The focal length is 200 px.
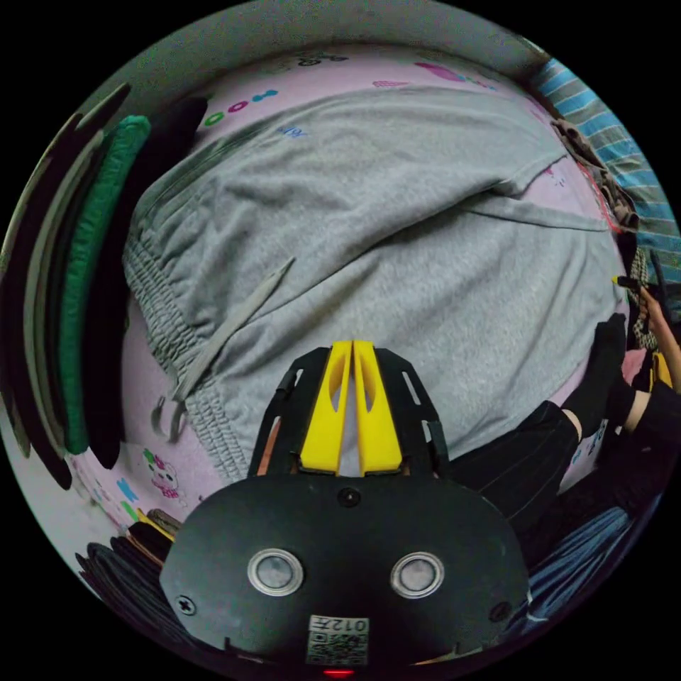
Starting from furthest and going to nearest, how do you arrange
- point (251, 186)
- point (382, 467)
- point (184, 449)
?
point (184, 449)
point (251, 186)
point (382, 467)

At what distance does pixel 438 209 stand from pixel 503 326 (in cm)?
13.9

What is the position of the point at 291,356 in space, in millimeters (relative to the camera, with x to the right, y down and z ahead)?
(-45, 9, 175)

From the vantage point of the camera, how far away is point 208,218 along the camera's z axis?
0.520 ft

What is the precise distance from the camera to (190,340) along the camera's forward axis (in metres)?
0.17

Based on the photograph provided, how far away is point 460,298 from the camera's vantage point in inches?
6.80

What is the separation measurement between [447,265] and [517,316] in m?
0.11

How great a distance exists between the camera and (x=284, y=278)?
17.0 cm

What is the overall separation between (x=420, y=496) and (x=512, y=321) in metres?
0.22

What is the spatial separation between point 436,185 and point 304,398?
214 millimetres

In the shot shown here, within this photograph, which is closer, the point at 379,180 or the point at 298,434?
the point at 298,434

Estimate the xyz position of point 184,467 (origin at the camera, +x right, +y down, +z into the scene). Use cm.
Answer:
(-22.9, 17.3, 20.1)

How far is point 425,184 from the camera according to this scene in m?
0.14

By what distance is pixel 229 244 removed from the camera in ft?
0.52

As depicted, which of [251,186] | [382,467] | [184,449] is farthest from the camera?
[184,449]

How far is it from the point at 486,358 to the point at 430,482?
0.18 metres

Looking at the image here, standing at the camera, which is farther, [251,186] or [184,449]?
[184,449]

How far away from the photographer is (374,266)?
0.17m

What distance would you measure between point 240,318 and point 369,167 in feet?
0.66

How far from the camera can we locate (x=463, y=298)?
0.568ft

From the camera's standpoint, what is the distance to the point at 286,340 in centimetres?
16.9

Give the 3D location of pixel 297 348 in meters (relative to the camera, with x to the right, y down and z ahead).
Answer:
(-0.040, 0.002, 0.174)
